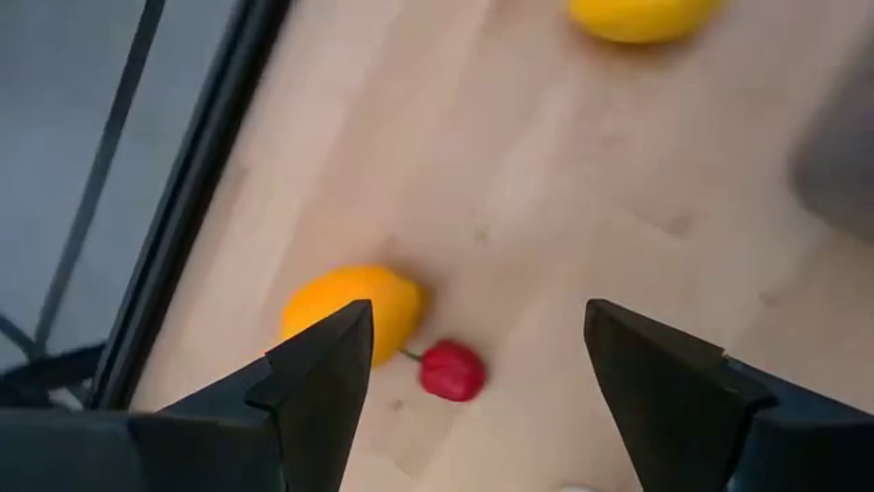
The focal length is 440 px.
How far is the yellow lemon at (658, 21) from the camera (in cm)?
18.1
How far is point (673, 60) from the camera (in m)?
0.21
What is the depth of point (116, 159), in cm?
140.0
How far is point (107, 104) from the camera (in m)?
1.42
